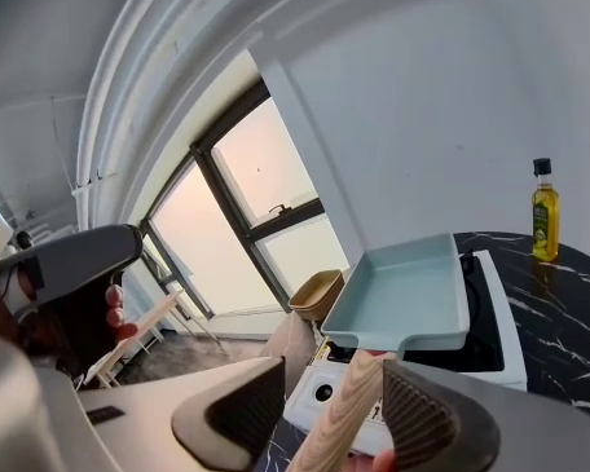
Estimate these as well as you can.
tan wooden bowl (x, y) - (x=313, y=289)
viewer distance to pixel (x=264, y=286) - 2019 mm
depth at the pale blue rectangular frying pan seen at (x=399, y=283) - 273 mm
